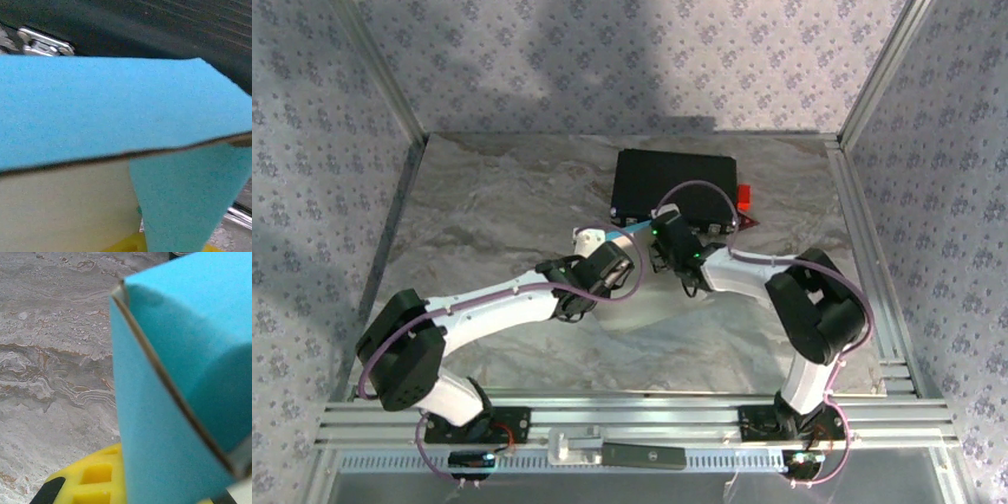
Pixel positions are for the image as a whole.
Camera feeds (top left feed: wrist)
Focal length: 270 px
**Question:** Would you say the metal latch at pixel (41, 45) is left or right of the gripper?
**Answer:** Left.

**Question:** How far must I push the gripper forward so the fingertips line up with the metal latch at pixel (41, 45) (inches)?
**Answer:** 2.2 in.

